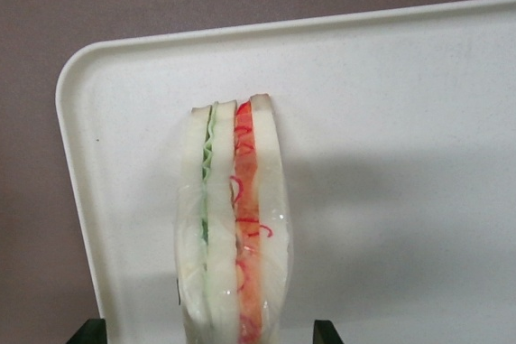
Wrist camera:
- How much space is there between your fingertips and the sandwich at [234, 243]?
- 42 millimeters
